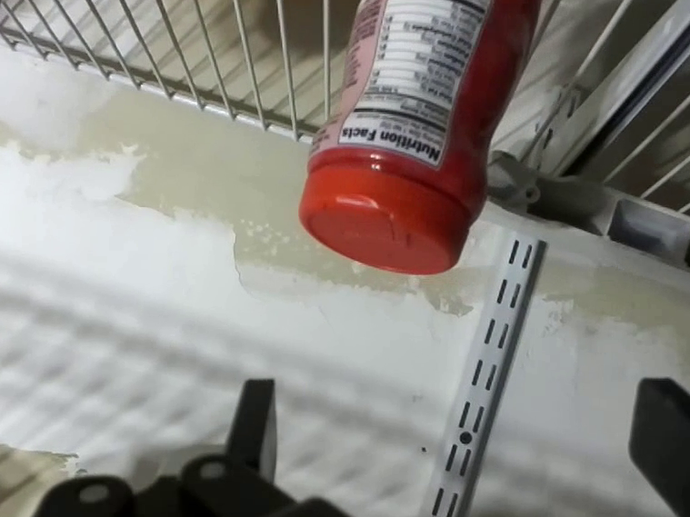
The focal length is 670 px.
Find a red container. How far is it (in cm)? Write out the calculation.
Pixel: (438, 49)
Endpoints: (343, 94), (490, 137)
Apparent span = √((490 − 343)² + (137 − 94)²) = 153 px
Actual span ≈ 5.6 cm
Distance from the camera = focal length × actual span / apparent span = 670 × 5.6 / 153 = 24.5 cm
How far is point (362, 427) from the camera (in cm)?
48.1
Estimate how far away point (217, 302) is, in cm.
50.0
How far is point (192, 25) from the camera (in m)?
0.545
